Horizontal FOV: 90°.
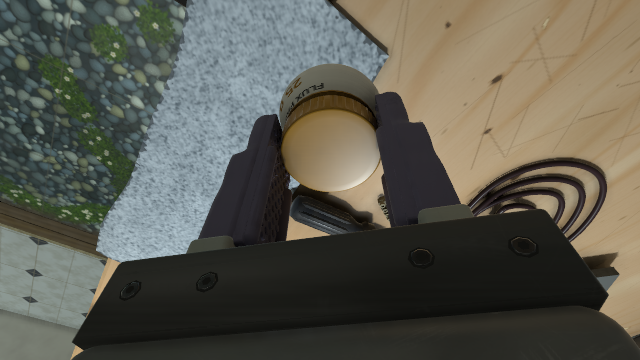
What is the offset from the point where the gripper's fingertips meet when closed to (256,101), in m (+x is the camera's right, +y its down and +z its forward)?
(-0.054, -0.037, 0.096)

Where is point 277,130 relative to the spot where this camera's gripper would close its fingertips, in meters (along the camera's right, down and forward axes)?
(-0.024, 0.002, -0.011)

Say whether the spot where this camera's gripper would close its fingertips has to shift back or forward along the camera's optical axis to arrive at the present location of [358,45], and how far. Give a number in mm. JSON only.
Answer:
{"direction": "forward", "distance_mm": 69}

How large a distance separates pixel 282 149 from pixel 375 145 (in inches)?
1.55

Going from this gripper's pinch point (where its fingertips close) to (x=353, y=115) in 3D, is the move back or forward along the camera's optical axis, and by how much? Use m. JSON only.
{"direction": "back", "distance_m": 0.025}

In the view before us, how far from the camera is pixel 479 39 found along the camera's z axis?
0.726 feet

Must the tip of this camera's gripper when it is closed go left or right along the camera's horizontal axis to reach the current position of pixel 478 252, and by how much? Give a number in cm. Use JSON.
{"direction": "right", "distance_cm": 2.4}

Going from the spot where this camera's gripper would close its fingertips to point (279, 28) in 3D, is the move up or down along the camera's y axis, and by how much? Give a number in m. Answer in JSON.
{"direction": "up", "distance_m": 0.078}

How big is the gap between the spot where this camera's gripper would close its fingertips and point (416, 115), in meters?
0.132

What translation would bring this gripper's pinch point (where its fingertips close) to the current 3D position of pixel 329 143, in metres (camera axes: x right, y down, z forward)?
(-0.001, 0.008, -0.017)

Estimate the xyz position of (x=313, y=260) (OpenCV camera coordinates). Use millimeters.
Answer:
(-1, 16, 65)

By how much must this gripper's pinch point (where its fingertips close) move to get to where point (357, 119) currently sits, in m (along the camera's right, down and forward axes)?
(0.010, -0.001, -0.024)

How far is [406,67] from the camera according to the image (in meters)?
0.234

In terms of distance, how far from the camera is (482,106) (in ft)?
0.828

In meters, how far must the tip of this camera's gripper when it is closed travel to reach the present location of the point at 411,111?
0.128

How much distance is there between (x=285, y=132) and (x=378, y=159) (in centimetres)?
4.2

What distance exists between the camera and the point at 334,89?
0.142 metres

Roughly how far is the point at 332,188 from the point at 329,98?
4.2 cm

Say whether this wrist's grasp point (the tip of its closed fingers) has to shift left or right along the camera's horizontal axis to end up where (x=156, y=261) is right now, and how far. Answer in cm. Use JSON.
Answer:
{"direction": "left", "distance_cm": 4.3}

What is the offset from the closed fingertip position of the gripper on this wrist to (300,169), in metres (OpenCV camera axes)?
(-0.014, 0.019, -0.008)
